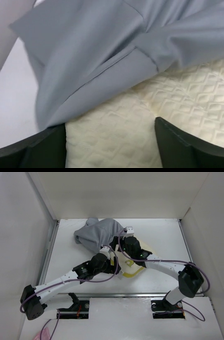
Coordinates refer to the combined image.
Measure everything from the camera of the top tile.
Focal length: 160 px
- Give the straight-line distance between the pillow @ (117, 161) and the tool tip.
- 44 millimeters
